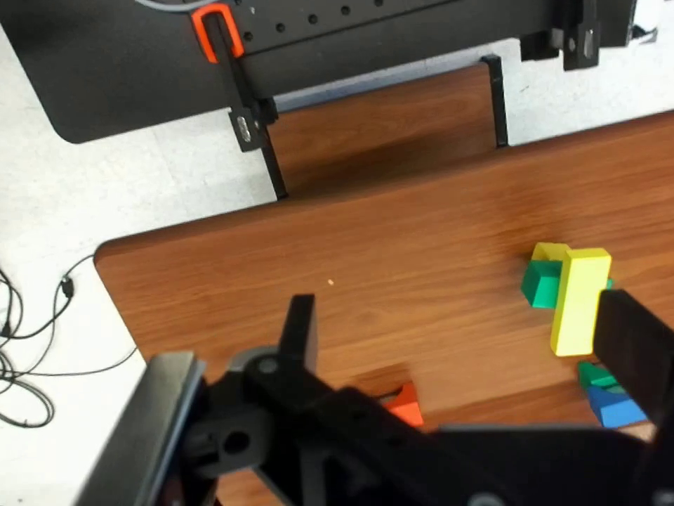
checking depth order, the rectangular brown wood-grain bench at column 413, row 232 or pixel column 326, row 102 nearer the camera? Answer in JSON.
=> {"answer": "rectangular brown wood-grain bench at column 413, row 232"}
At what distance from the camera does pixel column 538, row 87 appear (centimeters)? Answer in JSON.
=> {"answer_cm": 118.8}
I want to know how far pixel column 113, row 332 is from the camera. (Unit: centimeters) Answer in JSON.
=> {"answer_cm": 143.8}
